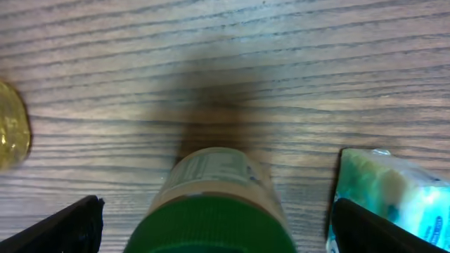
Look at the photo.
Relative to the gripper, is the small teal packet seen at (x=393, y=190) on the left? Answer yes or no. no
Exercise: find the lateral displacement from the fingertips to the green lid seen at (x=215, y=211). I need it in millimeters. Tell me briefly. 2 mm left, roughly.
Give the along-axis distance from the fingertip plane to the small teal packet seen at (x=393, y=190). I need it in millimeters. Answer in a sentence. The small teal packet seen at (x=393, y=190) is 7 mm ahead.
